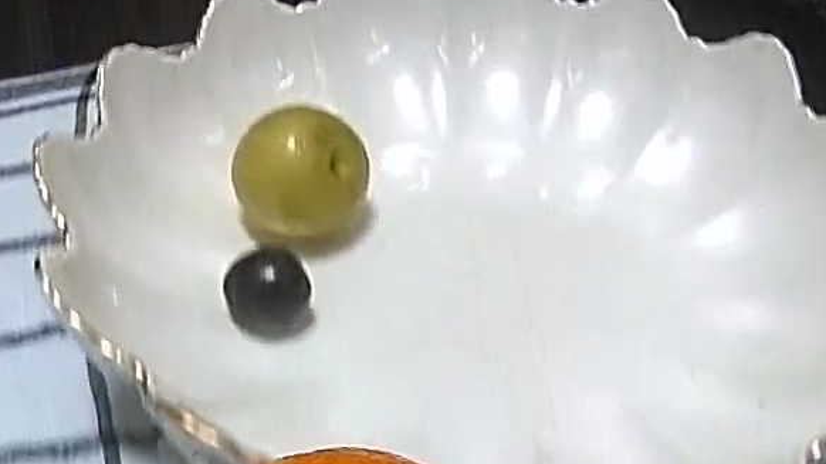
Vertical direction in the photo, the small dark berry to the green round fruit @ (298, 170): up.
To bring the white scalloped bowl @ (707, 416) to the horizontal middle of the image, push it to the left.
In the image, the small dark berry is, relative to the white scalloped bowl @ (707, 416), on the left.
In the image, the green round fruit @ (298, 170) is, relative to the white scalloped bowl @ (707, 416), on the left.
